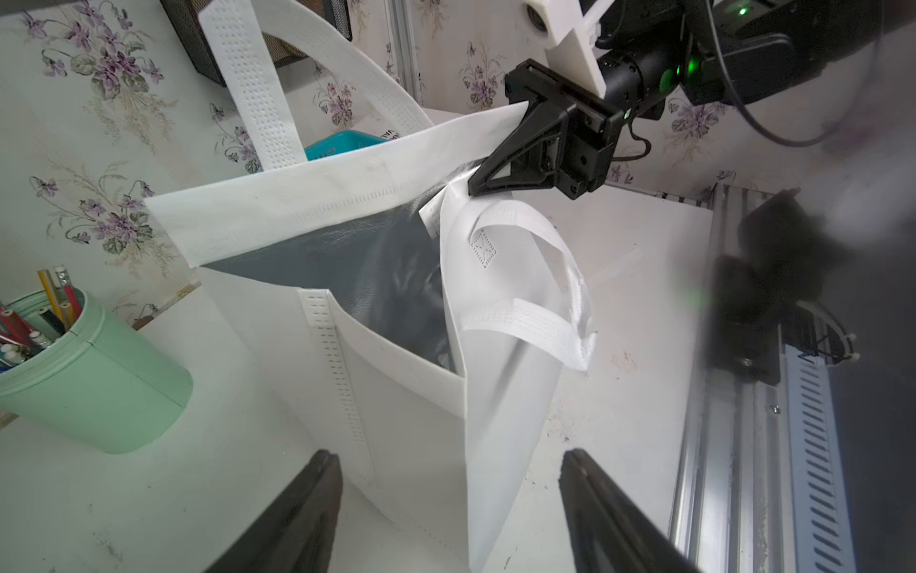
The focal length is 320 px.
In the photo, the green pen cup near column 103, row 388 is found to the left of the gripper.
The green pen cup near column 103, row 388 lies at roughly 318 mm from the camera.
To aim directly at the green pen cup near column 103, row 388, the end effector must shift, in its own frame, down.
